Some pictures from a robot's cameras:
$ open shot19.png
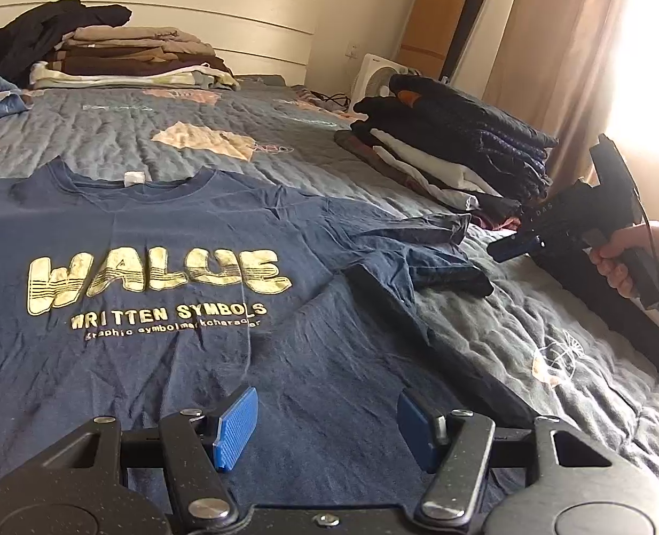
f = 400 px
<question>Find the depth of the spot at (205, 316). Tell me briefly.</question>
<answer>I'd estimate 27.6 cm.</answer>
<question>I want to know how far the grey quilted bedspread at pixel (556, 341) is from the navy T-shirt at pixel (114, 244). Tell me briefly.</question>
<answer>Best guess: 47.2 cm.</answer>
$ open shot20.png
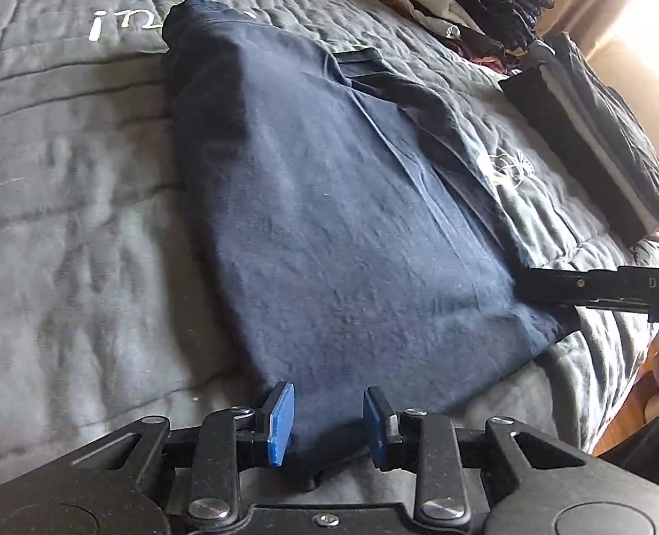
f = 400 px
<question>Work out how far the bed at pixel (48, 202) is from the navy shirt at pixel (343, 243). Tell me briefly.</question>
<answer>Close to 15.8 cm.</answer>
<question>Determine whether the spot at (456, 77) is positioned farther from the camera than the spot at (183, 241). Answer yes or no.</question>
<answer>Yes.</answer>
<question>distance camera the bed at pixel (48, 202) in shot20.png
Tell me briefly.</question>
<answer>That's 16.7 cm.</answer>
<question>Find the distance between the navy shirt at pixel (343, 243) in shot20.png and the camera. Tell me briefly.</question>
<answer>It's 20.3 cm away.</answer>
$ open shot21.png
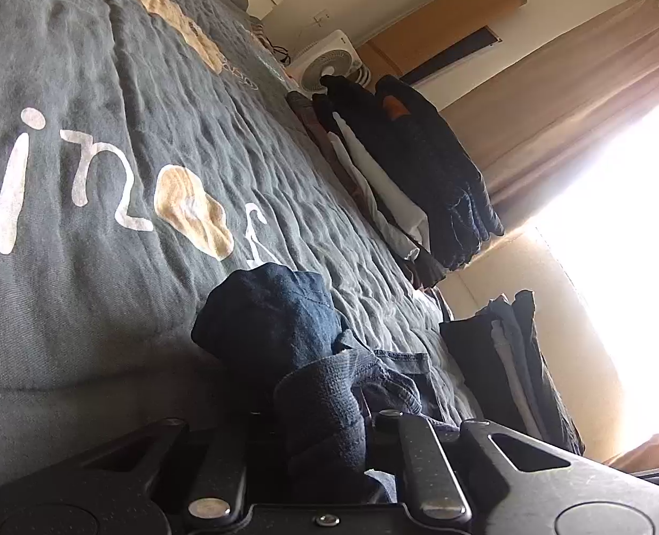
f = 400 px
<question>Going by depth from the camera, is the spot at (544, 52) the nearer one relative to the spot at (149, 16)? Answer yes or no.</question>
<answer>No.</answer>
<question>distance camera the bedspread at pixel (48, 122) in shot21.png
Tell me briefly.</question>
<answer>Depth: 11.8 cm.</answer>
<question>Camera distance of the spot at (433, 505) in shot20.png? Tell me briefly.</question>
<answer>The camera is 5.9 cm from the spot at (433, 505) in shot20.png.</answer>
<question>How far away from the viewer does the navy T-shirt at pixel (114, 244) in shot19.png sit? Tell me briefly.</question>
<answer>That's 32.0 cm.</answer>
